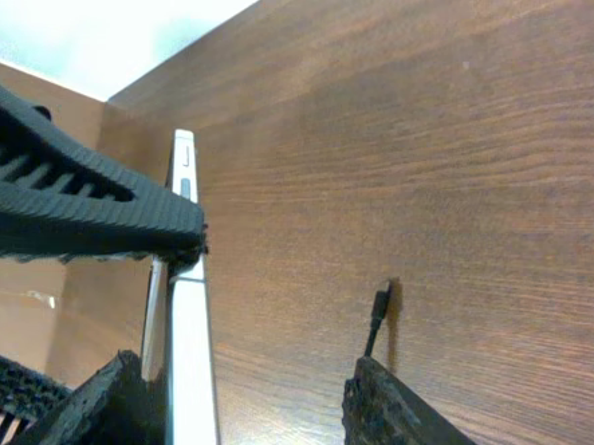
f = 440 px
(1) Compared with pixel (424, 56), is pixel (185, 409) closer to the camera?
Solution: yes
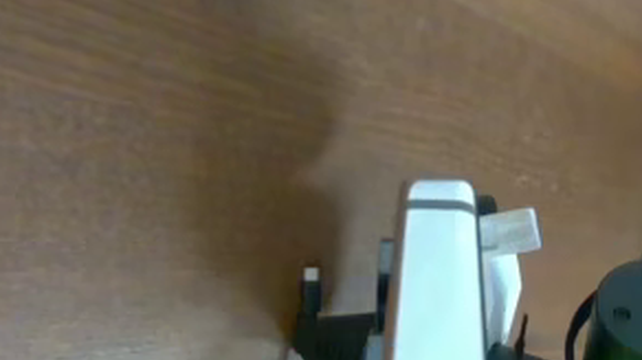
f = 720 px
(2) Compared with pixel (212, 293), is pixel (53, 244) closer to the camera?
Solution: yes
